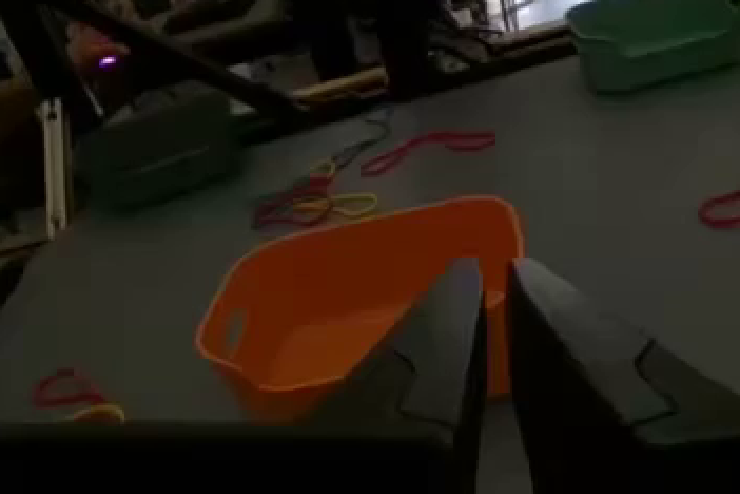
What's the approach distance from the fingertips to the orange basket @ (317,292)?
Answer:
24.7 cm
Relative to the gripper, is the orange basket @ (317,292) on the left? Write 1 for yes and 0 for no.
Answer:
1
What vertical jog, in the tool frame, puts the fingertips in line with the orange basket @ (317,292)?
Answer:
down by 14.8 cm
